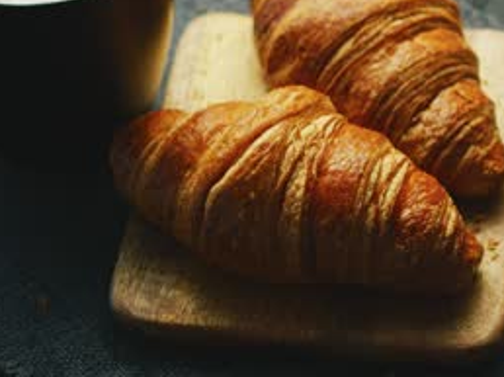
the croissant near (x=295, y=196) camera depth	0.50 meters
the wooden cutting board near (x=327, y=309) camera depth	0.50 meters
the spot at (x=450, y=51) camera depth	0.54 meters
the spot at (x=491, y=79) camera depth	0.58 meters
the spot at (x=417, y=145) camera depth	0.52 meters
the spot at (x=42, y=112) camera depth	0.53 meters
